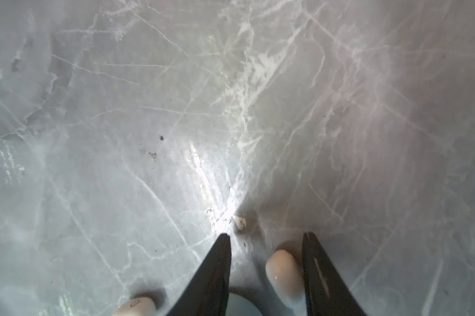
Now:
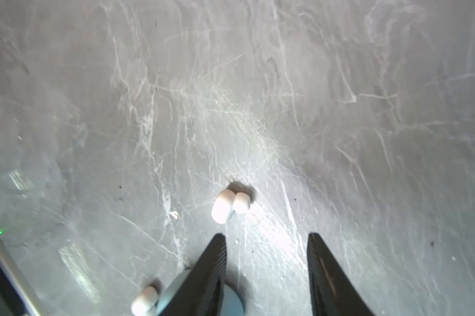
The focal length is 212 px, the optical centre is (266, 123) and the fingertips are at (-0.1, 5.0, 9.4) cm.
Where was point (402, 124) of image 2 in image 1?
out of view
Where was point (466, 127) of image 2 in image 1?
out of view
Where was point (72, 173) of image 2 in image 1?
[74, 71]
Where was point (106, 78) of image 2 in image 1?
out of view
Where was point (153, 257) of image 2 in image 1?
[172, 260]
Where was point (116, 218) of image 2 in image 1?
[131, 178]
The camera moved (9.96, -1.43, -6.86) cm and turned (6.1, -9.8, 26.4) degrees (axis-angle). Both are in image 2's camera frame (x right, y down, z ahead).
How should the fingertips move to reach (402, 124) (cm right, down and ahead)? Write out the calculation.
Match in image 1: out of view, so can't triangulate
Depth by eye ≈ 12.0 cm
Right of the camera = (x - centre x) * depth / focal length = (402 - 266) * 12.0 / 212 = 7.7 cm
Down from the camera = (y - centre y) * depth / focal length = (124 - 123) * 12.0 / 212 = 0.1 cm
From the fingertips = (right, down, depth) - fingertips = (7.7, 0.1, 12.0) - (-0.1, 5.0, 9.4) = (7.8, -4.9, 2.6) cm
Between the fingers? no
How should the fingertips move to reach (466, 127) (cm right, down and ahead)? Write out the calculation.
Match in image 1: out of view, so can't triangulate
Depth by eye ≈ 11.2 cm
Right of the camera = (x - centre x) * depth / focal length = (466 - 266) * 11.2 / 212 = 10.6 cm
Down from the camera = (y - centre y) * depth / focal length = (127 - 123) * 11.2 / 212 = 0.2 cm
From the fingertips = (right, down, depth) - fingertips = (10.6, 0.2, 11.2) - (-0.1, 5.0, 9.4) = (10.7, -4.8, 1.8) cm
Between the fingers? no
